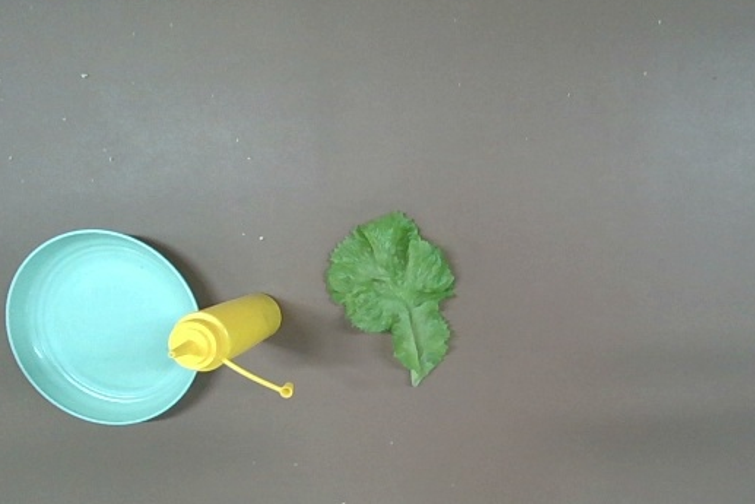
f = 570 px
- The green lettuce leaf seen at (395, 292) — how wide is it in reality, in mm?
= 143
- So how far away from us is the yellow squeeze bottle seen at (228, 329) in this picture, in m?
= 0.447
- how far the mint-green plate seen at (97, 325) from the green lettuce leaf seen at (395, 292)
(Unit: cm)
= 31.2
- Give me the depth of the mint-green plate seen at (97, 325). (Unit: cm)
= 57.9
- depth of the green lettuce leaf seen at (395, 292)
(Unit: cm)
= 55.6
